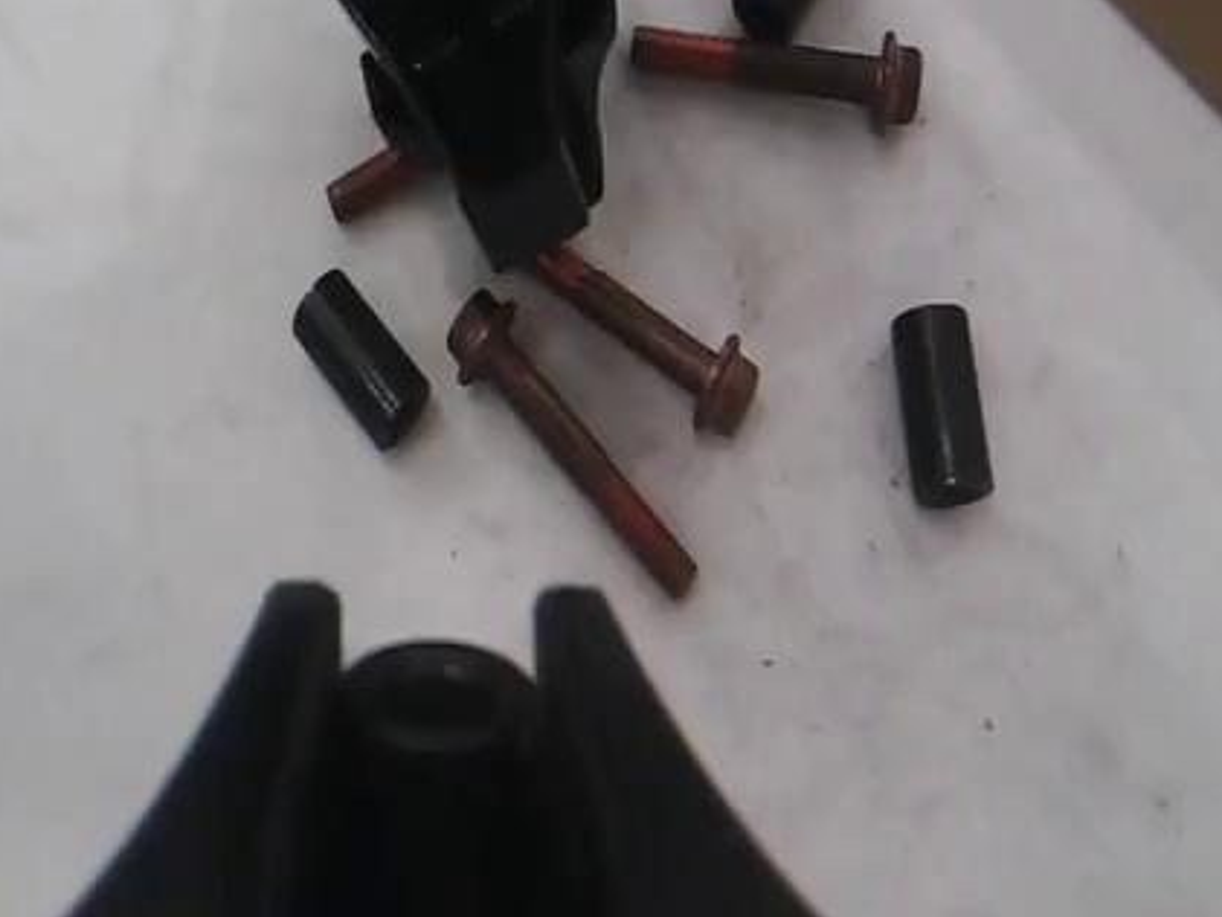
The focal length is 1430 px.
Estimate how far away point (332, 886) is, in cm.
10.5
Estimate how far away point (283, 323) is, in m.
0.321
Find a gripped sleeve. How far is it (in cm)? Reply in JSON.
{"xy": [431, 787], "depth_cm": 9.4}
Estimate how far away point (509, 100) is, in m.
0.250
